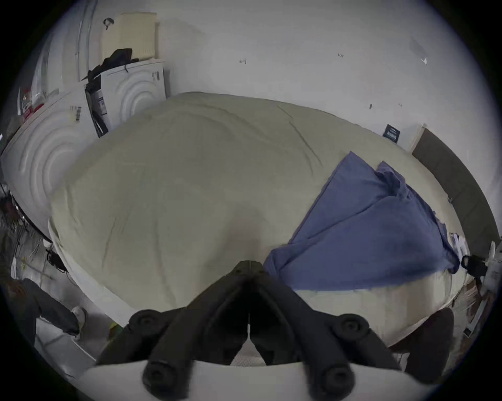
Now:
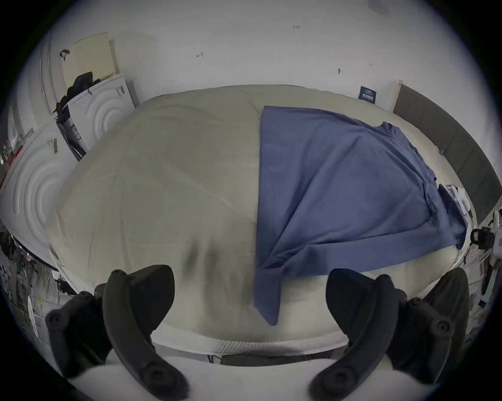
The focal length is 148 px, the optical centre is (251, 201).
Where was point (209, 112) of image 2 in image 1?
[254, 126]
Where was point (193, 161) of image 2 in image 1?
[244, 179]
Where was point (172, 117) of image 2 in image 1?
[213, 120]
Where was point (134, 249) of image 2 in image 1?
[172, 263]
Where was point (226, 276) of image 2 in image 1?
hidden
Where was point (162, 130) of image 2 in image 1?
[203, 132]
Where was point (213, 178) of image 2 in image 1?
[267, 204]
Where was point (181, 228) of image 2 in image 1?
[234, 251]
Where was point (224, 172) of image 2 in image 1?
[278, 200]
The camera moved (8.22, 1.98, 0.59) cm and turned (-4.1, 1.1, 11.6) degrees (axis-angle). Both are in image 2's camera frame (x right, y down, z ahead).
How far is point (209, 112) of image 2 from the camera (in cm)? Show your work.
In image 1: (254, 126)
Lens distortion: too large to triangulate
Estimated depth ≈ 40.9 cm
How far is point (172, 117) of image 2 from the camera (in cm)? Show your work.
In image 1: (213, 120)
Lens distortion: too large to triangulate
Estimated depth ≈ 41.9 cm
